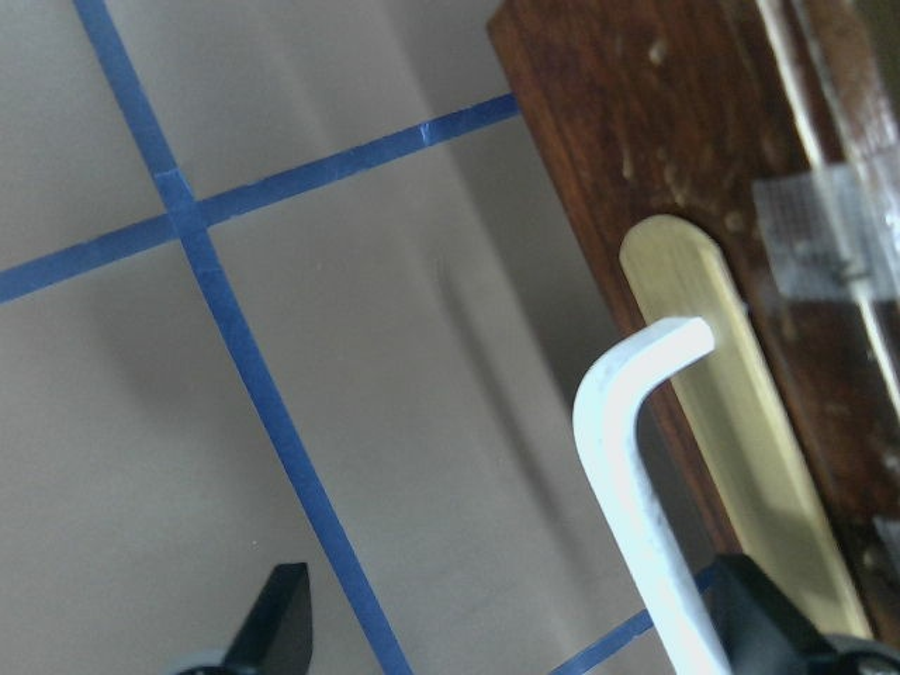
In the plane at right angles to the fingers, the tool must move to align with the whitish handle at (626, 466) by 2.6 centimeters to the right and 3.1 centimeters up.
